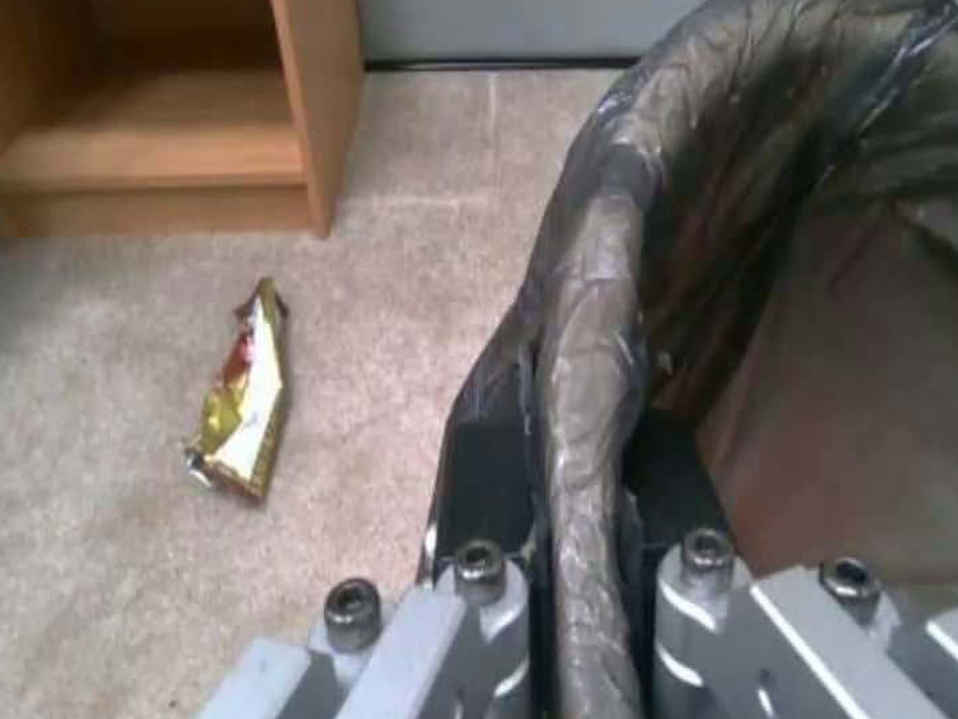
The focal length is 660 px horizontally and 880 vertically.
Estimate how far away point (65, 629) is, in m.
0.520
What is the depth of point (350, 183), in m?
0.862
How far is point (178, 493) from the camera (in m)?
0.591
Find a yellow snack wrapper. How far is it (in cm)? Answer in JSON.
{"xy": [234, 446], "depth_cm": 59.0}
